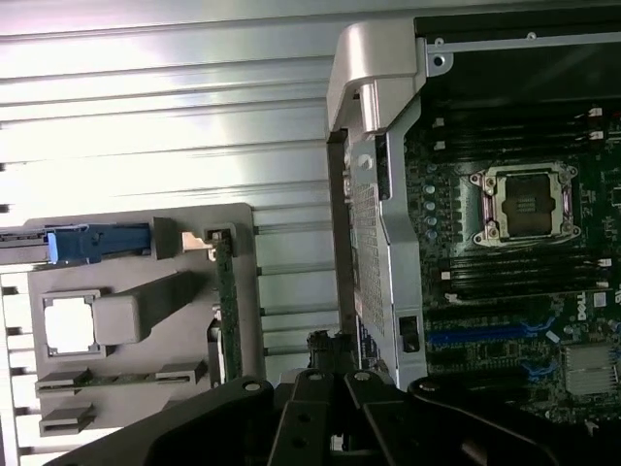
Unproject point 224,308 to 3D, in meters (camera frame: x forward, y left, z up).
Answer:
(0.294, 0.065, -0.054)

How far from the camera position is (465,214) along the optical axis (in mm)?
352

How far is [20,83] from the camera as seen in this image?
364 mm

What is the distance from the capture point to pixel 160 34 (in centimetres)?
36.1

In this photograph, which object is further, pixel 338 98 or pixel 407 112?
pixel 338 98

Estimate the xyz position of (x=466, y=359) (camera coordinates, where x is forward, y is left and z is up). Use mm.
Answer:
(359, -148, -115)

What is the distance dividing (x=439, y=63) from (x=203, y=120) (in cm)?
23.5

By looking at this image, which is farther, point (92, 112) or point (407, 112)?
point (92, 112)

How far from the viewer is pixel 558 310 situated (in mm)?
358

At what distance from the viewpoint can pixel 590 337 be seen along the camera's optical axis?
0.360 metres

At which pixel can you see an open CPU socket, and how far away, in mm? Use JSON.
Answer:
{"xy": [524, 199], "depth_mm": 352}

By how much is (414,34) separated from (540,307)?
285mm

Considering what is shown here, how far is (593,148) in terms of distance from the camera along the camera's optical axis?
1.131ft

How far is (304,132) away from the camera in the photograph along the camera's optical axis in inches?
14.35

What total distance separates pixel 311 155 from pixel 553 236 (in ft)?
0.782

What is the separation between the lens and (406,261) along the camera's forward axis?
0.204 meters

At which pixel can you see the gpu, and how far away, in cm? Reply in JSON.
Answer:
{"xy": [225, 305], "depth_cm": 29.8}

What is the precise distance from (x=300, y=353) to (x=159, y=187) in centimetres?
21.1

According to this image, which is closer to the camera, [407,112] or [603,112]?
[407,112]
